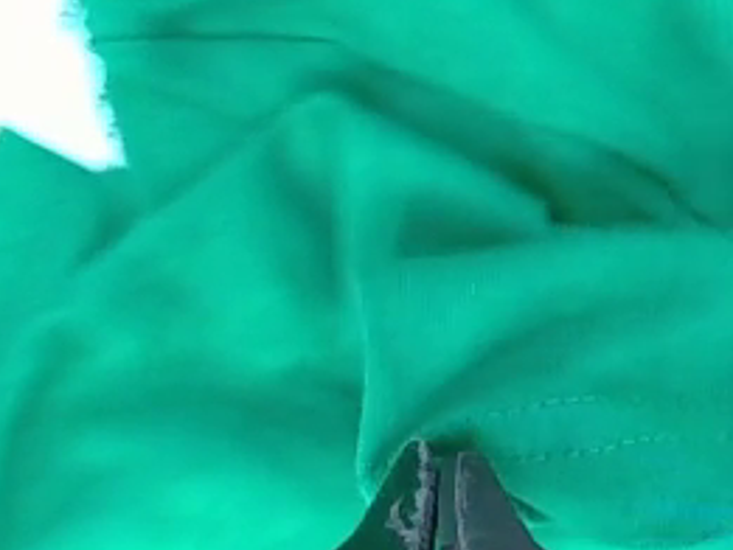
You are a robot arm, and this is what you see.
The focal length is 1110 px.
### From this vantage point, how far off is the surface at [711, 548]?
A: 4 inches B: 7 inches C: 12 inches
B

### For this image, is the green cloth @ [692, 228] less than 5 inches away from the camera?
A: No B: Yes
A

### Please report the distance between the lens and the surface at [647, 203].
A: 12 inches B: 7 inches
B

### Estimate the camera's range to the surface at [711, 251].
A: 7 inches B: 1 inch C: 2 inches D: 4 inches
A

### Let me know the depth of the surface at [324, 545].
A: 4 inches B: 8 inches
B

